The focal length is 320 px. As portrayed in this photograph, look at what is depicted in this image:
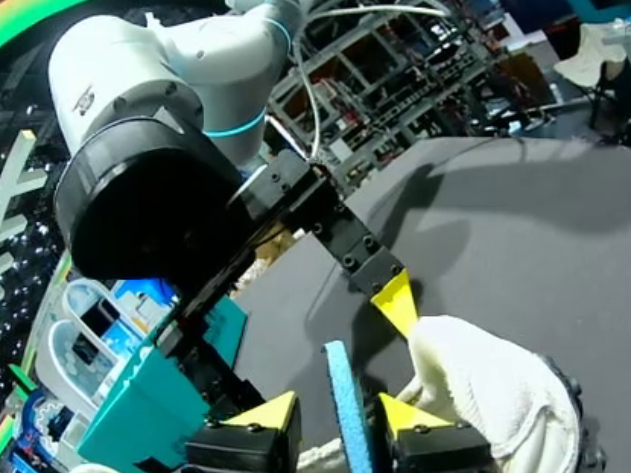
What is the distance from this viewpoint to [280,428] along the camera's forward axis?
82mm

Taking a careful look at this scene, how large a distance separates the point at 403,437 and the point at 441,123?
249.4 centimetres

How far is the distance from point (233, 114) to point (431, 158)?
48.0 centimetres

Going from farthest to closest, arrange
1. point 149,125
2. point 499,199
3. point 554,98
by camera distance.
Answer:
point 554,98
point 499,199
point 149,125

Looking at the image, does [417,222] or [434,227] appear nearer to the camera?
[434,227]

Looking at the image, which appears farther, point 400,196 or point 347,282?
point 400,196

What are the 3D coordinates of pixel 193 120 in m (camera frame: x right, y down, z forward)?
(-0.083, -0.080, 0.199)

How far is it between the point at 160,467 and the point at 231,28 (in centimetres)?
58.1

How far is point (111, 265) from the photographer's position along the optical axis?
0.116 metres

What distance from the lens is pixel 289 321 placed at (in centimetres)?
50.3

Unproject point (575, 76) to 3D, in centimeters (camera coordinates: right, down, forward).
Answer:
(147.4, -103.6, 127.0)

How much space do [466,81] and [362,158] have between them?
3.411 ft

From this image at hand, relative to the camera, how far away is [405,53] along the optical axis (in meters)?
2.000

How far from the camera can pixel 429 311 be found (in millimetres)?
279

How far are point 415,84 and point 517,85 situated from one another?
896mm

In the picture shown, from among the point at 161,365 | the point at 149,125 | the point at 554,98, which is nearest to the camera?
the point at 149,125

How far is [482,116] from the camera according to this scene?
7.056 ft

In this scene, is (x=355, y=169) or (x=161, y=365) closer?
(x=161, y=365)

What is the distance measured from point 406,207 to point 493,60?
234.7cm

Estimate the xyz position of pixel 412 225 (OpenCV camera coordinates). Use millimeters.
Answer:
(140, -17, 452)

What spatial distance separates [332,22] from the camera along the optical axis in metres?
2.180

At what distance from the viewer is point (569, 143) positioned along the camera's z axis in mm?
300

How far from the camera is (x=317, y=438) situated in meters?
0.244
